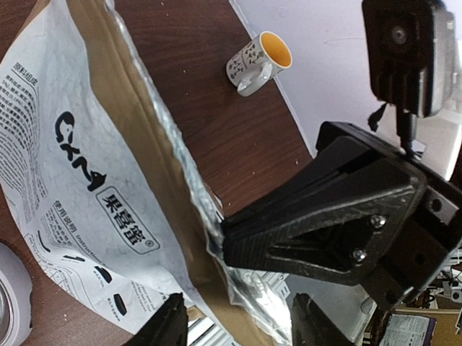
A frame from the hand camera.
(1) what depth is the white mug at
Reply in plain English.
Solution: Estimated at 41.7 cm.
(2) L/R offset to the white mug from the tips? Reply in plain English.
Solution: For the white mug: 3.4 cm to the right.
